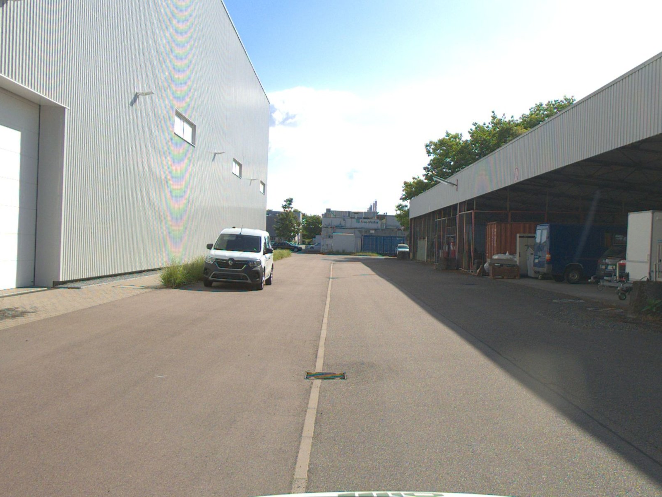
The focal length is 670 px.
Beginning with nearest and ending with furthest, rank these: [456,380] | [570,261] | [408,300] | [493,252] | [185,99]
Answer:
[456,380] < [408,300] < [570,261] < [185,99] < [493,252]

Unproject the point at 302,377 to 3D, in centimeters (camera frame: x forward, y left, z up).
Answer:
(800, 34, -147)

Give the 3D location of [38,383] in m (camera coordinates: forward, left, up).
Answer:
(6.84, 2.95, -1.30)

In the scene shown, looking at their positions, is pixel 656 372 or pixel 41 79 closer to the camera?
pixel 656 372

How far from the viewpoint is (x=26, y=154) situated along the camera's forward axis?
16.6 m

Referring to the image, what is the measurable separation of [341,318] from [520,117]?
220 feet

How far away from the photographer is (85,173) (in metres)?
18.7

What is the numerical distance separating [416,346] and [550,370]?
99.2 inches

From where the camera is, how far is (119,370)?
307 inches

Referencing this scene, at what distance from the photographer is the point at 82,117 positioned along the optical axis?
18.4 meters

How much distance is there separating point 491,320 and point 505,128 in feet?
193

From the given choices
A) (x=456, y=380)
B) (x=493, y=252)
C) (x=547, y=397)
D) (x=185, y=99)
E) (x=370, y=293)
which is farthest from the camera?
(x=493, y=252)

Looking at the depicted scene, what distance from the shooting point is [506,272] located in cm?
2956

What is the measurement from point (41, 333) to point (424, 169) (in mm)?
63125

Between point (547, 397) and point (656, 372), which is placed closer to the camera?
point (547, 397)

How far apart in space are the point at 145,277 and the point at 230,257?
4388 mm

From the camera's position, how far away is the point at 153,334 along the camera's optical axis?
1058 centimetres

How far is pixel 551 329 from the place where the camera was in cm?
1178

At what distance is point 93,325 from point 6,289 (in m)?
5.96

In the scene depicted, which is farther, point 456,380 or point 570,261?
point 570,261

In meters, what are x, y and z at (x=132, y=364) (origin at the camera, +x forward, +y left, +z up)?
(8.12, 2.38, -1.33)

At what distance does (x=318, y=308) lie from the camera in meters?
15.9

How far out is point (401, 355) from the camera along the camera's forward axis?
9457 mm
